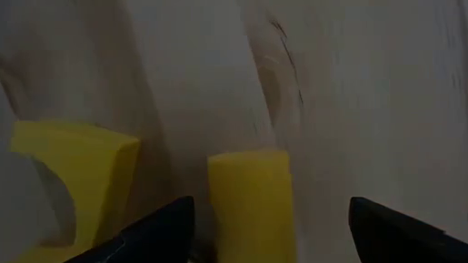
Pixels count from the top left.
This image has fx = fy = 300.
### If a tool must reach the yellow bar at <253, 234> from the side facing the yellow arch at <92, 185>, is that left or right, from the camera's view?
Left.

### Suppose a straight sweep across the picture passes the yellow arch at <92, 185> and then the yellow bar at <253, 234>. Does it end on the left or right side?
Right.

